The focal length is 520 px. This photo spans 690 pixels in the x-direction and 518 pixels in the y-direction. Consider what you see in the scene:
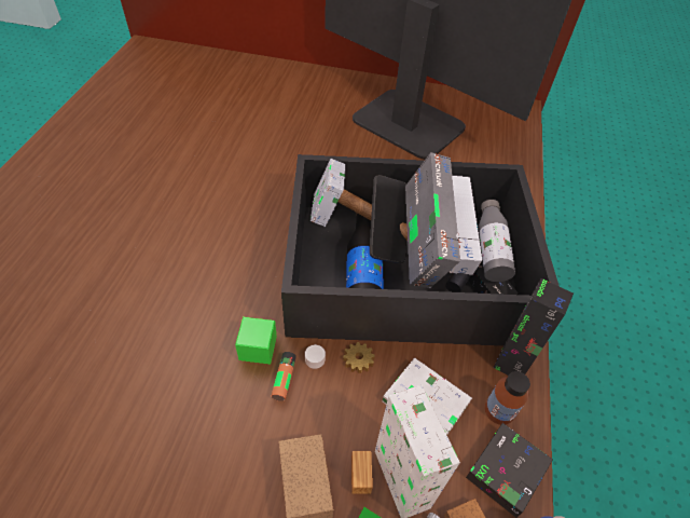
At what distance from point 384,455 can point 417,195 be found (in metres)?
0.400

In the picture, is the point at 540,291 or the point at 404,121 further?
the point at 404,121

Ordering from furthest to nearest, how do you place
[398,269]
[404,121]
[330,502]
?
1. [404,121]
2. [398,269]
3. [330,502]

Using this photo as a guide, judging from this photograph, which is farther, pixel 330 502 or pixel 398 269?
pixel 398 269

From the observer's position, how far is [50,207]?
97.2 cm

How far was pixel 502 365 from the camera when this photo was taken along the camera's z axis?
780mm

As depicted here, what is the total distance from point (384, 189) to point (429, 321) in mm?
240

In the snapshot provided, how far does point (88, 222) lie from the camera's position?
0.953 meters

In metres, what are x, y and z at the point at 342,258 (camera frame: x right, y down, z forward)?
(-0.005, -0.001, 0.921)

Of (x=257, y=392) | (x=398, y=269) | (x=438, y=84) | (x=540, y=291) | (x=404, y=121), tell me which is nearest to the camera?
(x=540, y=291)

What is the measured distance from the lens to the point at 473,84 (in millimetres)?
1010

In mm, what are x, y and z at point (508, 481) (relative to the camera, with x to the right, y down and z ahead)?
(209, 285, 664)

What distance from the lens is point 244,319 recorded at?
2.549ft

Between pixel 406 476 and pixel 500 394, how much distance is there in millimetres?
192

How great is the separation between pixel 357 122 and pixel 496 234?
48.0 cm

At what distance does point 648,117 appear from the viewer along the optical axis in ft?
7.728

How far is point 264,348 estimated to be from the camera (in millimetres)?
749

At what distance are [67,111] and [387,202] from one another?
78.6 cm

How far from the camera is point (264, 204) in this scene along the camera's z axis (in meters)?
1.002

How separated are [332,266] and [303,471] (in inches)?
14.45

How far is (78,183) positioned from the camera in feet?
3.333

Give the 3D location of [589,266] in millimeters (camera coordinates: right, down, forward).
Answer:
(835, 24, 1775)
